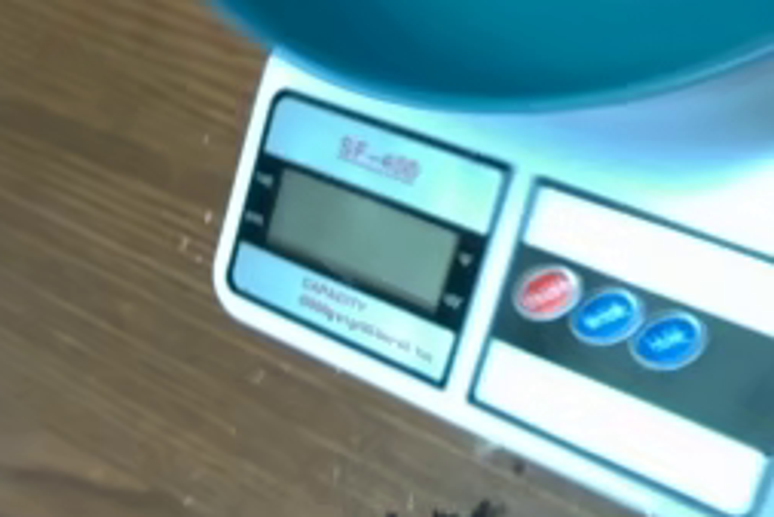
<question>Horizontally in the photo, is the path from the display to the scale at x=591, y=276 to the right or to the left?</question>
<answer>right</answer>
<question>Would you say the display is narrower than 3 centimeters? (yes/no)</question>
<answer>Yes</answer>
